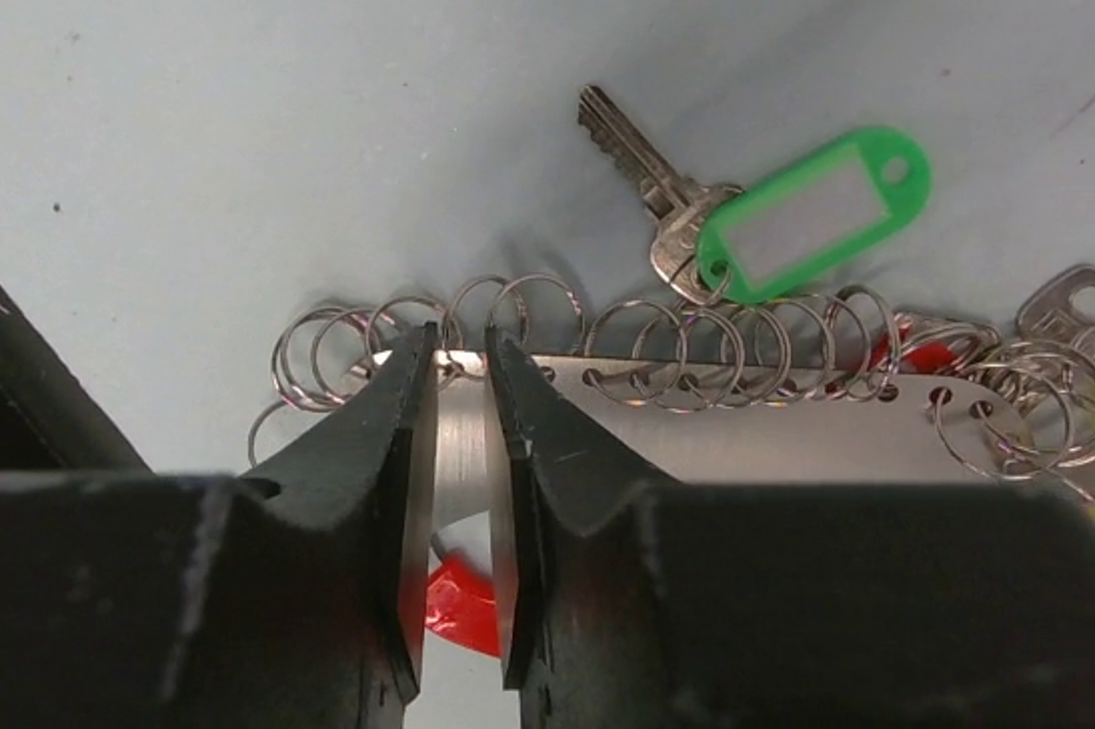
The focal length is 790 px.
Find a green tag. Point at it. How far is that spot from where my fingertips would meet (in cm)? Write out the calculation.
Where the fingertips would meet: at (459, 342), depth: about 14.9 cm
Green tag: at (859, 189), depth: about 15.8 cm
Forward = object depth - fingertip depth = 15.8 - 14.9 = 0.9 cm
Right of the fingertips: about 8.1 cm
Down from the fingertips: about -3.0 cm
Straight-line distance = sqrt(forward^2 + right^2 + down^2) = sqrt(0.9^2 + 8.1^2 + (-3.0)^2) = 8.7 cm
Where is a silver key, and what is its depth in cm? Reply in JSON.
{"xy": [677, 199], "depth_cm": 16.4}
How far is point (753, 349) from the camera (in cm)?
17.0
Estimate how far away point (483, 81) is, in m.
0.164
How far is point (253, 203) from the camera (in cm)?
17.7
